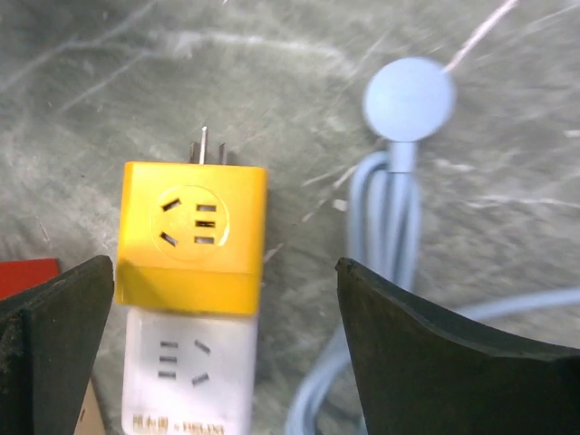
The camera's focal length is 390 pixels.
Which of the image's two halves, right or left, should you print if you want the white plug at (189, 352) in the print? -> Left.
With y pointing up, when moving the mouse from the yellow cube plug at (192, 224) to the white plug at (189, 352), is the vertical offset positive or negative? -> Negative.
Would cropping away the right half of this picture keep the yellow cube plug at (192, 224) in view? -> Yes.
